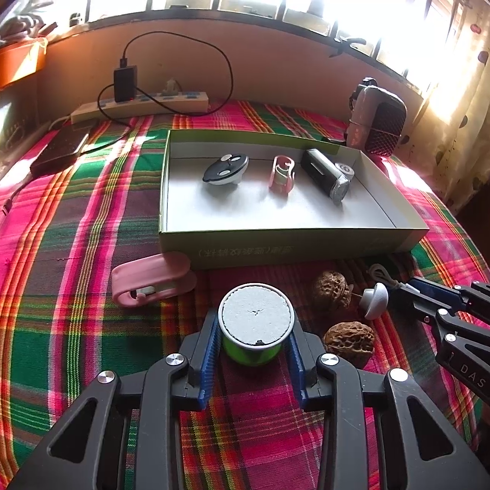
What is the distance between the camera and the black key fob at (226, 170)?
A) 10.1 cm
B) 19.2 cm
B) 19.2 cm
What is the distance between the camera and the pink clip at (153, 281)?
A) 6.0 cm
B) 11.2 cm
B) 11.2 cm
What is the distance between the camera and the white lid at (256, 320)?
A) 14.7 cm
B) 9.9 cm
B) 9.9 cm
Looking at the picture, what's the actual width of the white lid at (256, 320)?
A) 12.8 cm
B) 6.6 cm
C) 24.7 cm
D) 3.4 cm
D) 3.4 cm
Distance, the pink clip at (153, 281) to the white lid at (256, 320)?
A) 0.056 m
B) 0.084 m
A) 0.056 m
